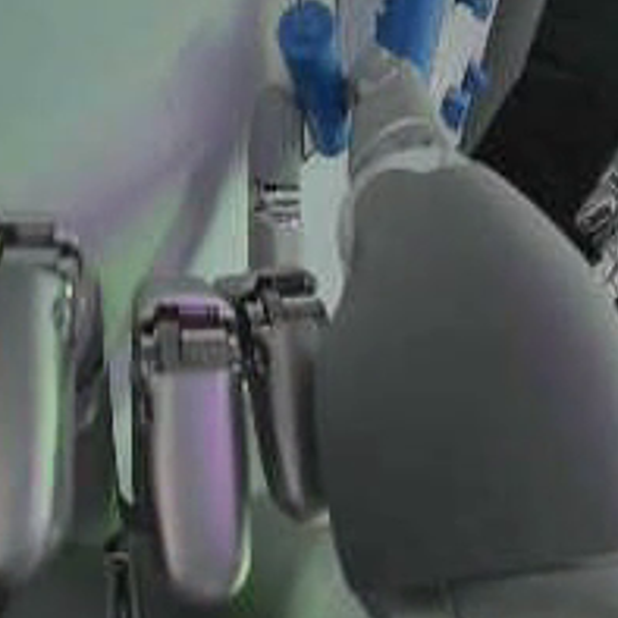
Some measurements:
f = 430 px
is pixel column 447, row 61 further away than 490 millimetres from cam
Answer in JSON.
Answer:
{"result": false}
Please report how much more distance separates the camera from pixel column 450, row 76 than from pixel column 261, row 67. Report lengths in mm. Roughly is fine. Answer in JSON.
Answer:
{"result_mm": 146}
For this image, determine the depth of pixel column 556, row 73. Report lengths in mm. Roughly is fine. Answer in JSON.
Answer:
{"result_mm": 1205}
Camera-to-pixel column 105, row 274 range, in mm? Roughly is fine. Answer in JSON.
Answer:
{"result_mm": 109}
